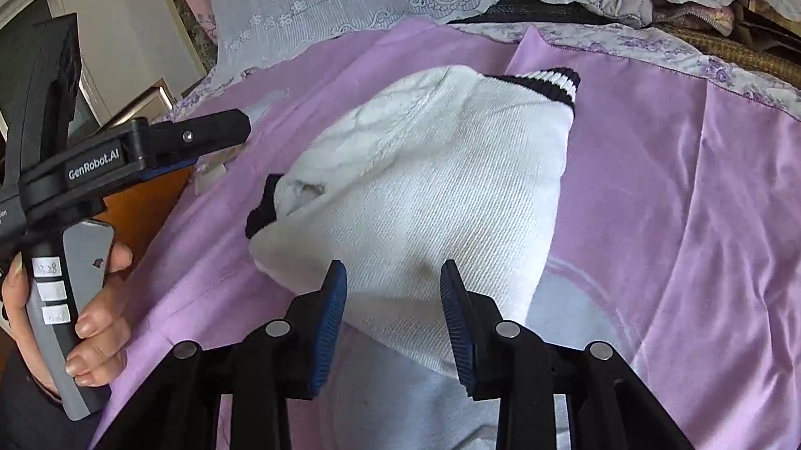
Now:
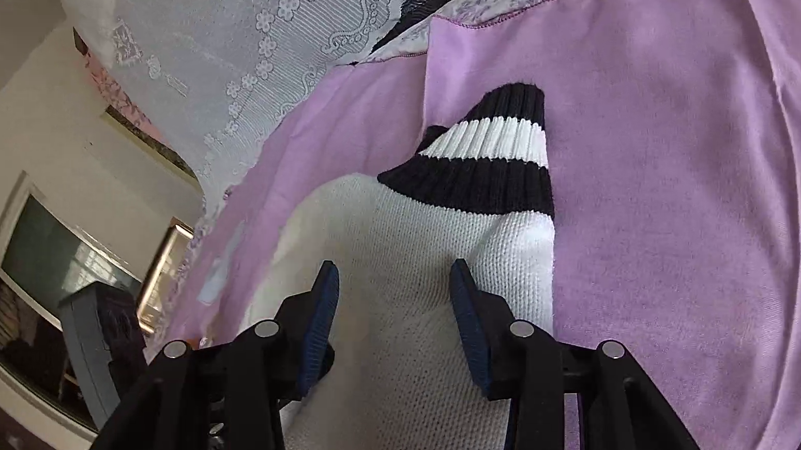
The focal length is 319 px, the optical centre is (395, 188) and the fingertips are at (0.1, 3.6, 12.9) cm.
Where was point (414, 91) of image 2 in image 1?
[496, 60]
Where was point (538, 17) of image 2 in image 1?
[591, 57]
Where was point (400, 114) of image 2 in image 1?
[478, 66]
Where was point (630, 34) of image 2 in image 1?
[639, 85]
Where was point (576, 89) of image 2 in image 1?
[596, 99]
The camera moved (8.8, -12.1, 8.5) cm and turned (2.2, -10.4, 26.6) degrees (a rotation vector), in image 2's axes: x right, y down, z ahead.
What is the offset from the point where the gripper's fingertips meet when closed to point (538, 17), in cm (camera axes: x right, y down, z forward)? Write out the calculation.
In image 1: (591, 57)
Lens distortion: too large to triangulate
Depth by eye ≈ 17.9 cm
Right of the camera ≈ 9.7 cm
Down from the camera ≈ -11.7 cm
From the fingertips = (right, down, depth) − fingertips = (9.7, -11.7, 17.9) − (0.1, 3.6, 12.9) = (9.6, -15.3, 5.0) cm
Would closing now pinch that exact spot? no
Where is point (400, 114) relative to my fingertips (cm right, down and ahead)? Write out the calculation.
In image 1: (478, 66)
Lens distortion: too large to triangulate
Depth by eye ≈ 27.6 cm
Right of the camera = (x − centre x) × depth ÷ focal length = (400 − 395) × 27.6 ÷ 319 = 0.4 cm
Down from the camera = (y − centre y) × depth ÷ focal length = (114 − 188) × 27.6 ÷ 319 = -6.4 cm
From the fingertips = (right, down, depth) − fingertips = (0.4, -6.4, 27.6) − (0.1, 3.6, 12.9) = (0.3, -10.0, 14.7) cm
Would closing now pinch that exact spot? no
